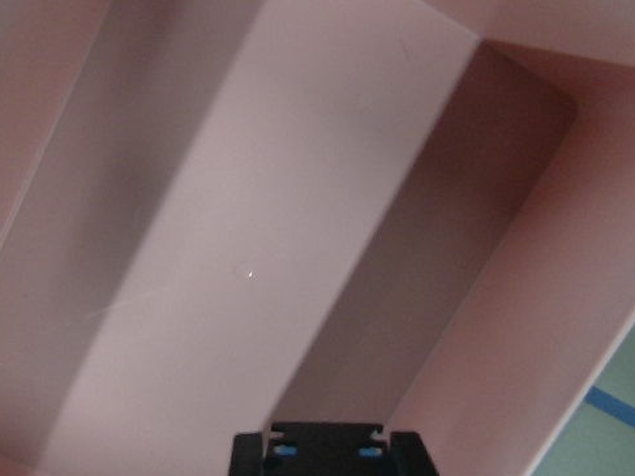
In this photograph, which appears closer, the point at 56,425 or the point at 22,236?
the point at 22,236

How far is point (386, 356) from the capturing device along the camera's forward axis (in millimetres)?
315

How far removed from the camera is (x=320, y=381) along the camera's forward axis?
0.313m

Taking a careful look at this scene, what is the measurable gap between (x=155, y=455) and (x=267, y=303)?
0.101 metres

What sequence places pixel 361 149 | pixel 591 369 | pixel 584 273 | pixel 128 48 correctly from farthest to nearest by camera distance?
pixel 361 149, pixel 128 48, pixel 584 273, pixel 591 369

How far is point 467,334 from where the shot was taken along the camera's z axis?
299mm

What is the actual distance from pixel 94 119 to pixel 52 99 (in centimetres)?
2.0

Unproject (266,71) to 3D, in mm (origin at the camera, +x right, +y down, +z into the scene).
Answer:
(-24, -77, 279)

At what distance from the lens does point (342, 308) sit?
307 mm

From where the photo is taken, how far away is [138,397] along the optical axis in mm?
302

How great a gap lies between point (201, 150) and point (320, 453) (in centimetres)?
17.0

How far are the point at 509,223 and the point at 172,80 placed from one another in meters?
0.177

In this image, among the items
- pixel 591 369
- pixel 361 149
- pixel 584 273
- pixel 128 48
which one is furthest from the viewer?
pixel 361 149

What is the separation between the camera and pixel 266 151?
0.287m

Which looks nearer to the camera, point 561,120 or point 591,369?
point 591,369

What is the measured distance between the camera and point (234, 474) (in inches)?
5.26

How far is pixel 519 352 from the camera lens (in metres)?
0.258

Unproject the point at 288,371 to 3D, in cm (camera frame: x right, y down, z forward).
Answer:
(-1.5, 6.8, 31.0)

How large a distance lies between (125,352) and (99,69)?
0.136 m

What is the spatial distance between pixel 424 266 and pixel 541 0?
0.431 ft

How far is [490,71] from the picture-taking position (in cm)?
29.2

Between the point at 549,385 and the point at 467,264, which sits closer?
the point at 549,385

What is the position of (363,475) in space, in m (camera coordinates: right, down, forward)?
(0.011, 0.057, 0.144)
